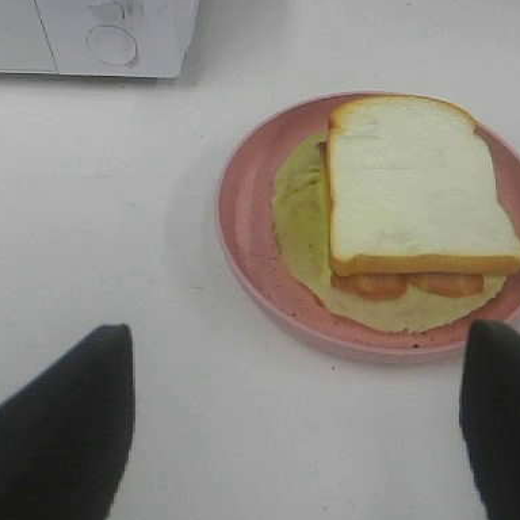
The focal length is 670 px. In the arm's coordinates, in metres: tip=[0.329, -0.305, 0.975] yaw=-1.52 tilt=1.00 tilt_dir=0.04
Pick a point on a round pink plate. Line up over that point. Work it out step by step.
Round pink plate: pixel (249, 175)
Going straight down, the gripper lands: below the picture
Offset right in the picture ≈ -0.020 m
Offset up in the picture ≈ 0.239 m
Picture right, in the arm's axes = (cos(yaw), sin(yaw)) = (cos(-1.52), sin(-1.52)) = (0.051, -0.999)
Picture up, in the arm's axes = (-sin(yaw), cos(yaw)) = (0.999, 0.051)
Move = offset right * picture right + offset up * picture up = -0.020 * (0.051, -0.999) + 0.239 * (0.999, 0.051) = (0.238, 0.032) m
Goal = tip + move = (0.329, -0.305) + (0.238, 0.032) = (0.567, -0.273) m
Distance to move = sqrt(0.238^2 + 0.032^2) = 0.240 m
Lined up already (within 0.02 m)? 0.240 >= 0.02, so no
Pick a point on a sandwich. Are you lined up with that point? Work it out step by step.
Sandwich: pixel (415, 190)
Going straight down, the gripper lands: below the picture
Offset right in the picture ≈ 0.080 m
Offset up in the picture ≈ 0.193 m
Picture right, in the arm's axes = (cos(yaw), sin(yaw)) = (cos(-1.52), sin(-1.52)) = (0.051, -0.999)
Picture up, in the arm's axes = (-sin(yaw), cos(yaw)) = (0.999, 0.051)
Move = offset right * picture right + offset up * picture up = 0.080 * (0.051, -0.999) + 0.193 * (0.999, 0.051) = (0.197, -0.070) m
Goal = tip + move = (0.329, -0.305) + (0.197, -0.070) = (0.526, -0.375) m
Distance to move = sqrt(0.197^2 + (-0.070)^2) = 0.209 m
Lined up (within 0.02 m)? 0.209 >= 0.02, so no
